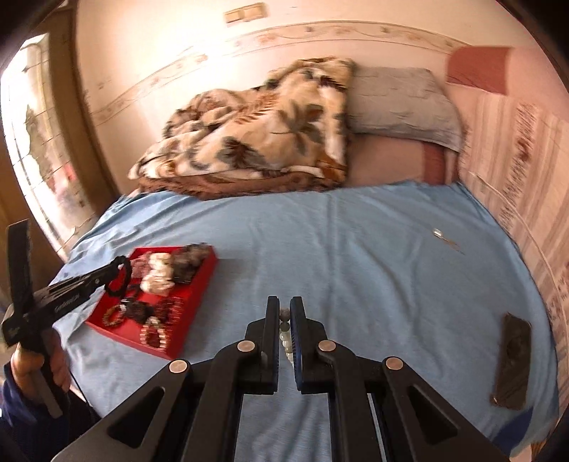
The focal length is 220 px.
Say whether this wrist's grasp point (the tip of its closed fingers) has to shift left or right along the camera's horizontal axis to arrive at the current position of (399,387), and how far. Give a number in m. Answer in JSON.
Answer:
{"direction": "right", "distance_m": 0.036}

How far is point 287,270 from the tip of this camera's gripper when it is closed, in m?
0.261

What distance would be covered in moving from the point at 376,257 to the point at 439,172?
439 mm

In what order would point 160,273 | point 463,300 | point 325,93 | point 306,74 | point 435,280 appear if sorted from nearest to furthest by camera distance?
1. point 463,300
2. point 435,280
3. point 160,273
4. point 325,93
5. point 306,74

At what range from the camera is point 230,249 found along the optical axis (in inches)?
18.21

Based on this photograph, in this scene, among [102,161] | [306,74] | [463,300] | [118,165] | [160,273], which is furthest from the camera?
[118,165]

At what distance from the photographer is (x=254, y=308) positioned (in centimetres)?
33.9

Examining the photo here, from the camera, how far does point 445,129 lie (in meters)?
0.420

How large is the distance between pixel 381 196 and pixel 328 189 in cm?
15.3

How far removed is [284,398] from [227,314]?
167mm

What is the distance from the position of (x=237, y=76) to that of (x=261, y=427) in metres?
1.042

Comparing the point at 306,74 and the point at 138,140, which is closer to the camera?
the point at 306,74

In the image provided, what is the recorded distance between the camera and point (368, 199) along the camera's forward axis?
0.530 meters

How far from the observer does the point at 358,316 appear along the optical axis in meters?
0.295

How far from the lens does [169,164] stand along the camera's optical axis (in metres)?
0.639

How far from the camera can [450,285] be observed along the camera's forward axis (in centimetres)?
28.8

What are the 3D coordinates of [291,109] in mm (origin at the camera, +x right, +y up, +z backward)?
(29, 360, -496)

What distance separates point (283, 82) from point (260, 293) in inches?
26.96

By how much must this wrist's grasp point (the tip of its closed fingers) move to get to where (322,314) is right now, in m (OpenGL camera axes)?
(0.060, -0.066, -0.182)

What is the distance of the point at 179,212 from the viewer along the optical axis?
25.14 inches

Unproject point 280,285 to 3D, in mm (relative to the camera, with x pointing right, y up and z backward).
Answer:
(0, -68, -367)

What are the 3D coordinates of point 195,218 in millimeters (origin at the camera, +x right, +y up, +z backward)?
(-247, 79, -592)

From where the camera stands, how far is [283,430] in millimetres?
185

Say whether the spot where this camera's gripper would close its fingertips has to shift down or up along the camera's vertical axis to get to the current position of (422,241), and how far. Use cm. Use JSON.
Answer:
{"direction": "up", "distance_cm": 4.6}

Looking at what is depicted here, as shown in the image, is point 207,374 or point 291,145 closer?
point 207,374

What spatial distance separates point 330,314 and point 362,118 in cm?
49.2

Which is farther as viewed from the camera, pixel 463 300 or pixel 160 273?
pixel 160 273
